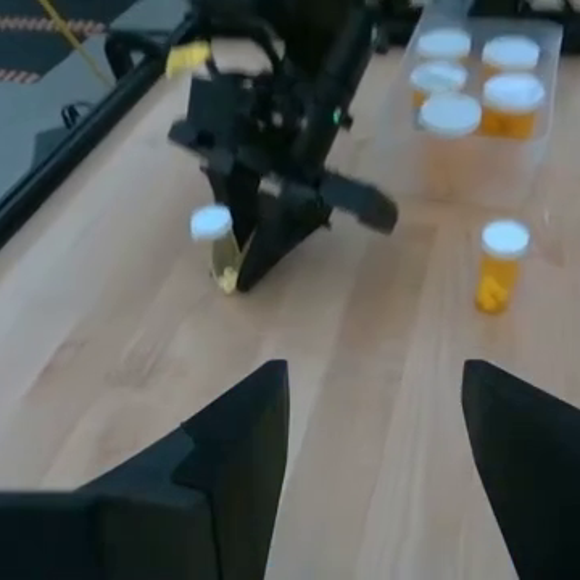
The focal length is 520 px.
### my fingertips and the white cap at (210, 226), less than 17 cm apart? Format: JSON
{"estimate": false}

